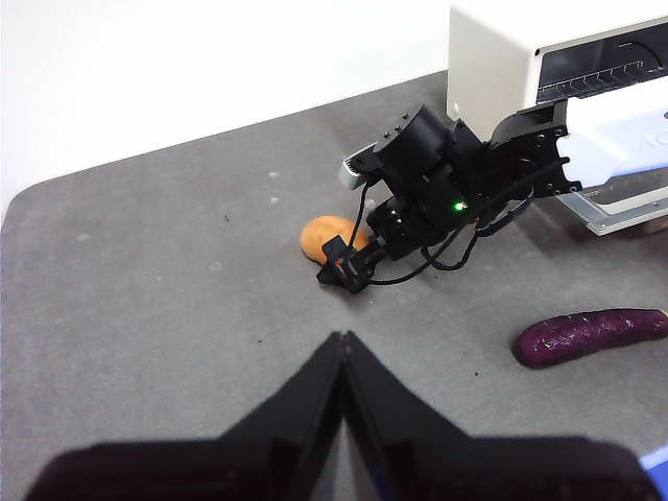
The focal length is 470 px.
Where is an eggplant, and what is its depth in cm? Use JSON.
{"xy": [557, 339], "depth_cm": 43.5}
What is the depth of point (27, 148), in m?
0.80
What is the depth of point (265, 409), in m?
0.09
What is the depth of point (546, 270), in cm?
54.5
